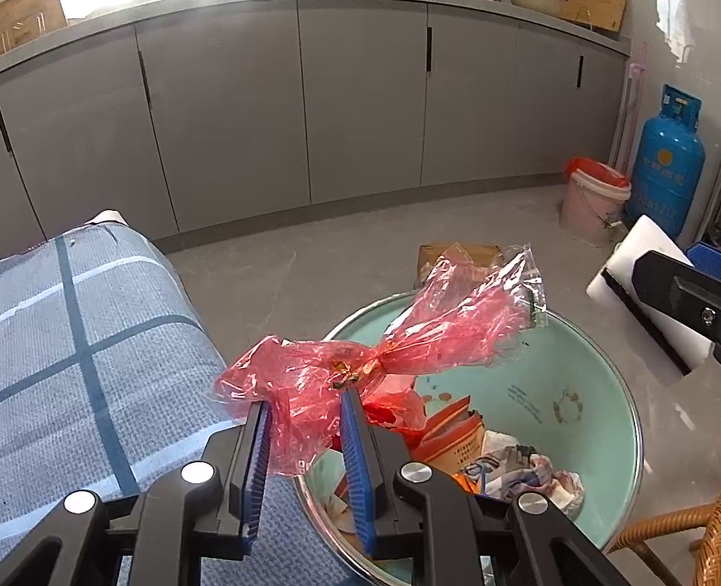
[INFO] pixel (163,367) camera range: 8.4 in.
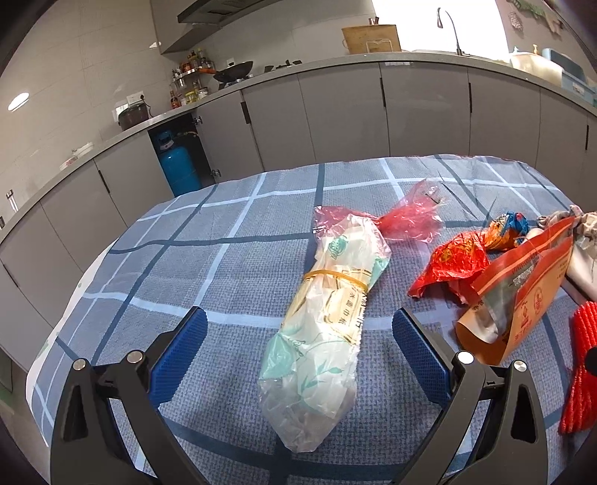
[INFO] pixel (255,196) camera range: 13.6 in.
